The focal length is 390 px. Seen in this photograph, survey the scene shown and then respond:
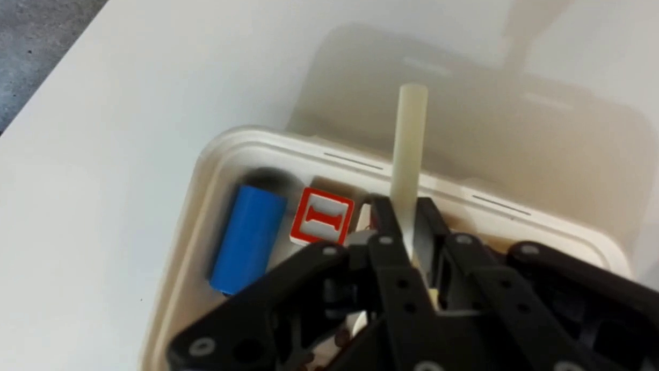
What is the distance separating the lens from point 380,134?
0.859 feet

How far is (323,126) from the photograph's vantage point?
260 mm

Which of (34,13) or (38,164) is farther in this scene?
(34,13)

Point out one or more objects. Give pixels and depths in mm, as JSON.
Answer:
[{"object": "red-and-white block", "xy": [321, 216], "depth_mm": 223}, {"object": "pale plastic spoon", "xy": [409, 128], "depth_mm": 161}, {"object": "blue cylinder", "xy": [249, 237], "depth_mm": 220}]

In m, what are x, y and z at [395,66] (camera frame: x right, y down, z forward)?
(0.044, -0.080, 0.265)

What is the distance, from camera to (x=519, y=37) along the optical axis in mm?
271

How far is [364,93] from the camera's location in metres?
0.263

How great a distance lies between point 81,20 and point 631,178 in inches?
52.82

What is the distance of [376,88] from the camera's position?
26.4 centimetres

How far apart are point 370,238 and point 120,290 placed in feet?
0.624

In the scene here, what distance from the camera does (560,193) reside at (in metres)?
0.266

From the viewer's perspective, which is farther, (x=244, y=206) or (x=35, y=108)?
(x=35, y=108)

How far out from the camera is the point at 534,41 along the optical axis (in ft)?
0.891

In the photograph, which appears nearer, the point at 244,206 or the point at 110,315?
the point at 244,206

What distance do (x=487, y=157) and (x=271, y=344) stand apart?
221 millimetres

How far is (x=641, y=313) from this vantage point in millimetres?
94

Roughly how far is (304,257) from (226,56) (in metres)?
0.188

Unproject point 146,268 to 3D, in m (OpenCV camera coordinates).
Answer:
(-0.115, 0.052, 0.247)
